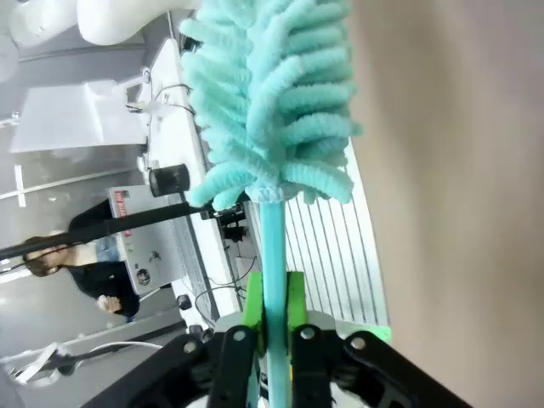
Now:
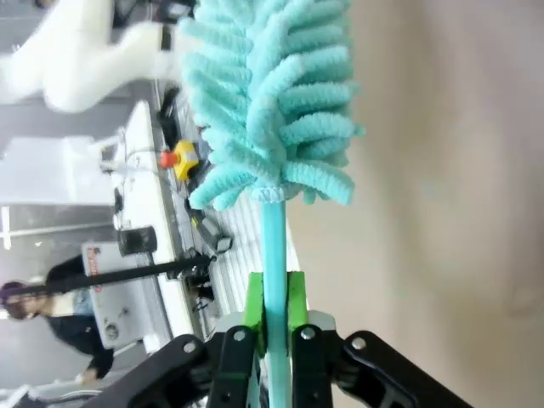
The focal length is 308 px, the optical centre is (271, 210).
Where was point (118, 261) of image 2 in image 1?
[149, 202]
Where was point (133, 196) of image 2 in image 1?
[161, 135]
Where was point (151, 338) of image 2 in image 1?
[181, 283]
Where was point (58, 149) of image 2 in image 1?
[80, 94]
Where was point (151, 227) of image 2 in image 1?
[183, 165]
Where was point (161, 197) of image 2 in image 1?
[194, 131]
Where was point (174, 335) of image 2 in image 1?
[208, 276]
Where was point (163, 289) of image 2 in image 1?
[197, 229]
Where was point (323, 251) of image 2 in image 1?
[397, 177]
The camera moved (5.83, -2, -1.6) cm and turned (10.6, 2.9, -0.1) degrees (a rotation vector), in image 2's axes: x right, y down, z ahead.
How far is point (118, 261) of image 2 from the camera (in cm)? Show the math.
In image 1: (149, 202)
Lens distortion: too large to triangulate
Depth: about 94.1 cm
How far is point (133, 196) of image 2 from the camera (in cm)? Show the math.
In image 1: (161, 135)
Lens distortion: too large to triangulate
Depth: about 94.4 cm
